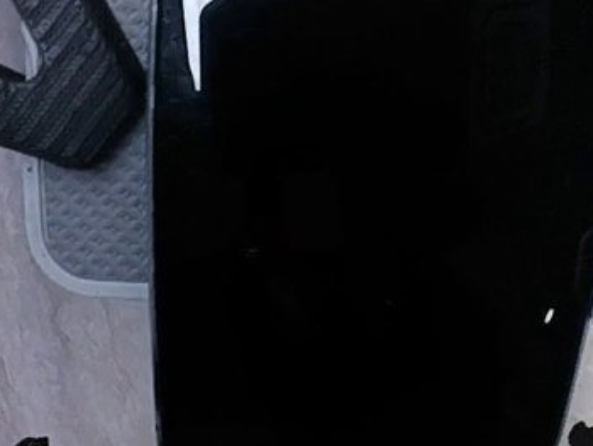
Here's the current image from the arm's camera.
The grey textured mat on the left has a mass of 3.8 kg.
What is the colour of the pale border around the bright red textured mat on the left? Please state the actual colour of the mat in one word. Grey
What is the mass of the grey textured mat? 3.8 kg
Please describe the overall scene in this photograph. A large, glossy black surface fills most of the view, with a narrow white pointed shape at its top edge and a small bright spot toward the right. To its left, a dark ridged object lies over a grey textured mat with a pale rounded border. A light greyish surface with a faint pattern is visible beneath the mat.
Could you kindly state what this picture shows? The picture shows a close view of a large, shiny black object beside a grey textured mat and a dark ridged item on a light surface.
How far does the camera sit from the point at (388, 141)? 77 mm.
